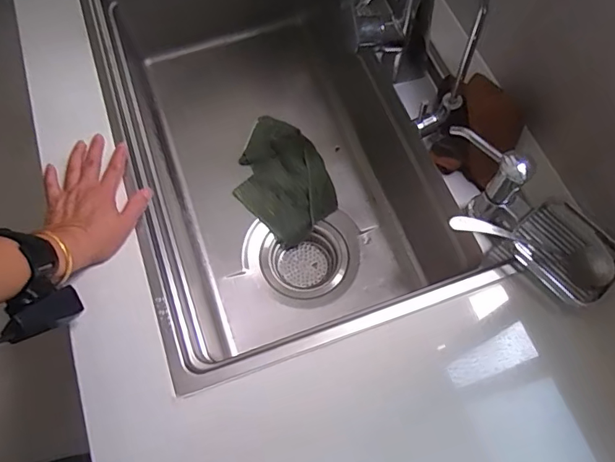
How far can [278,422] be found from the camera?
0.52 m

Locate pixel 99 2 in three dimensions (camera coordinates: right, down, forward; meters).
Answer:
(-0.318, -0.351, 0.769)

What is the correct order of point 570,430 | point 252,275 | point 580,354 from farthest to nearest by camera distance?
point 252,275 → point 580,354 → point 570,430

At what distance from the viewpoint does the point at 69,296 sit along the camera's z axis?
1.649 feet

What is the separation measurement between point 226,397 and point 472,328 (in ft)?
0.90

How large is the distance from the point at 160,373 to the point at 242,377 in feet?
0.28

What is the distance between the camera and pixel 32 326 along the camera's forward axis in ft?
1.54

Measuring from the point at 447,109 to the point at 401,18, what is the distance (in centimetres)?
13.5

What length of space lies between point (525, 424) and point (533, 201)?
0.799ft

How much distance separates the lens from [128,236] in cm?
57.8

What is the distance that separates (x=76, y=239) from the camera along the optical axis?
1.784 feet

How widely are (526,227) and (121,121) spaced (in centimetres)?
58.7

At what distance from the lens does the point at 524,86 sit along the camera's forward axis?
0.63m

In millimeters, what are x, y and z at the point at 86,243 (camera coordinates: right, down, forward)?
(-241, 13, 546)

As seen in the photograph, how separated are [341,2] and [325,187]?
0.35 meters

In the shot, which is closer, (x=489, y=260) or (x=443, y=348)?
(x=443, y=348)

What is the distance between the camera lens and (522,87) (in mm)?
632

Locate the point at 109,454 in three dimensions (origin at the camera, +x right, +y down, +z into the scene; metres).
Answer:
(-0.194, 0.218, 0.488)

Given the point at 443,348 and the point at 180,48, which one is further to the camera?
the point at 180,48

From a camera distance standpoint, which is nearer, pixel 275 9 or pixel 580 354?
pixel 580 354

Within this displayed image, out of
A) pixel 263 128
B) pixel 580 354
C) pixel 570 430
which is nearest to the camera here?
pixel 570 430

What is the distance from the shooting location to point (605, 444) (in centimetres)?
55.0

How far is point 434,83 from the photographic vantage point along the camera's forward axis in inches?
28.05
